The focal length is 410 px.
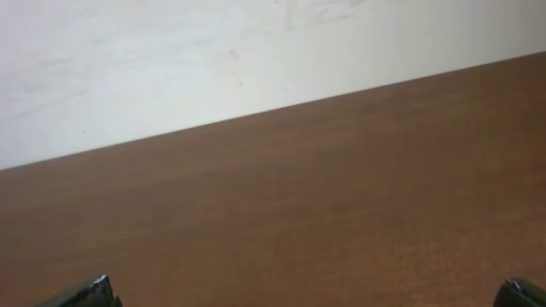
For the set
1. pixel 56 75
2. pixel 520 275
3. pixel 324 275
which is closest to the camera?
pixel 520 275

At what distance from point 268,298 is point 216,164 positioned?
243 millimetres

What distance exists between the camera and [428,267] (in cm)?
30.1

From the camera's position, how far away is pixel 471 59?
23.09 inches

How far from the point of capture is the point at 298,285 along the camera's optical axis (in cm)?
32.2

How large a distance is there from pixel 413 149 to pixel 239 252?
218 mm

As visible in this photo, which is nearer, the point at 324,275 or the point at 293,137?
the point at 324,275

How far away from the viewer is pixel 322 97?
0.626 m

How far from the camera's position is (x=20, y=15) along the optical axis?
1.906 feet

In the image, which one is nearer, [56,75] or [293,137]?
[293,137]

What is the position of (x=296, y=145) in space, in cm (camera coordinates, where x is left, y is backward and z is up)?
(-3.1, -51.7, 1.0)

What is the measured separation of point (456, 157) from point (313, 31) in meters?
0.278

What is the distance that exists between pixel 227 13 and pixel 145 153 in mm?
235

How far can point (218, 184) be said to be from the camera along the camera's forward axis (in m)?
0.485

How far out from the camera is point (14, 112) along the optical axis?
65.5 cm

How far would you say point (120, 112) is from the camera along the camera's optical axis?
649 millimetres

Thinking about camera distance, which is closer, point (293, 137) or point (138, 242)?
point (138, 242)

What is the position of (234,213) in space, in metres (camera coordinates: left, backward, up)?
(0.038, -0.426, -0.062)

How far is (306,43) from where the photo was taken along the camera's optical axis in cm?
58.5

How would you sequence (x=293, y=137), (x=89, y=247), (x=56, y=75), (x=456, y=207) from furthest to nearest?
(x=56, y=75)
(x=293, y=137)
(x=89, y=247)
(x=456, y=207)

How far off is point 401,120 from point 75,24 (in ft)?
1.526

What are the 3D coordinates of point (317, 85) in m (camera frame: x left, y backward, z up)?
(-0.069, -0.617, 0.103)

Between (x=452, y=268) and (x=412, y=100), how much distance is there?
30.0cm
